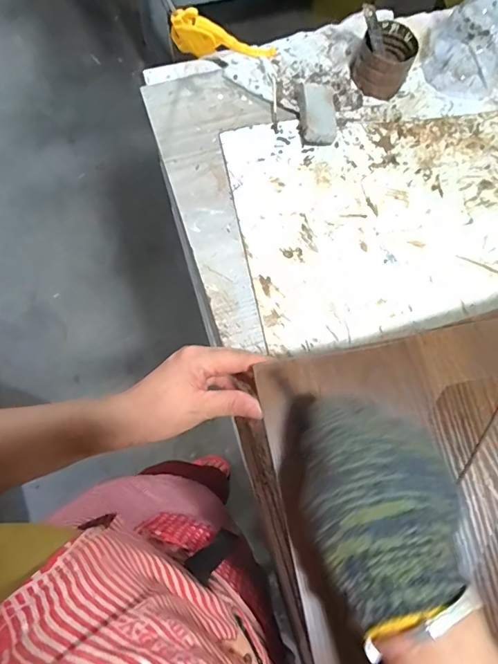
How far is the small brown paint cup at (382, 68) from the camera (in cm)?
52.7
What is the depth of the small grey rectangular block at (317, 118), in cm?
51.6
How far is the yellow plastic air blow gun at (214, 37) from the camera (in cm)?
55.2
